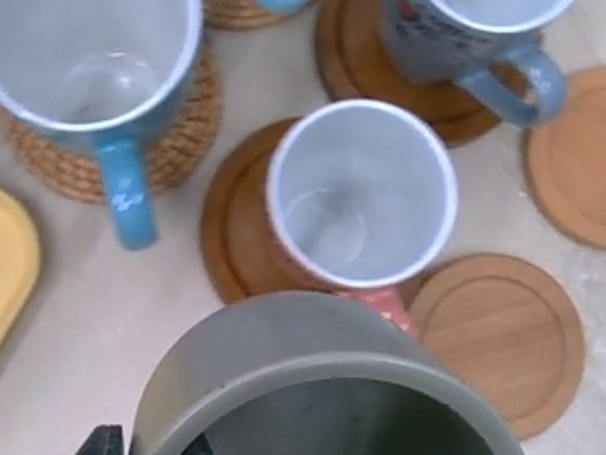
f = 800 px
> Give the depth of the spot at pixel (570,398) relative to the camera.
Its depth is about 0.386 metres.
> Which would the camera see as farther away: the spot at pixel (203,286) or the spot at pixel (317,323)?
The spot at pixel (203,286) is further away.
> closer one? the spot at pixel (160,117) / the spot at pixel (394,423)
The spot at pixel (394,423) is closer.
> depth from camera for the spot at pixel (419,192)
Around 0.323 metres.
> The spot at pixel (556,141): less than 0.3 metres from camera?
No.
